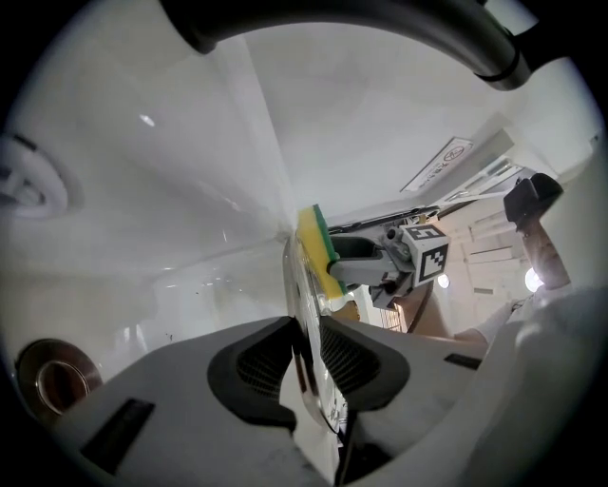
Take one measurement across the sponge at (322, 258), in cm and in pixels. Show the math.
Physical span ≈ 13.7 cm
Edges: (304, 208), (336, 297)
Span in the image = √((336 - 304)² + (297 - 208)²) = 95 px
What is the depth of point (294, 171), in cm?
23.2
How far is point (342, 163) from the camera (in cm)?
23.6
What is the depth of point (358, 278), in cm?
18.5
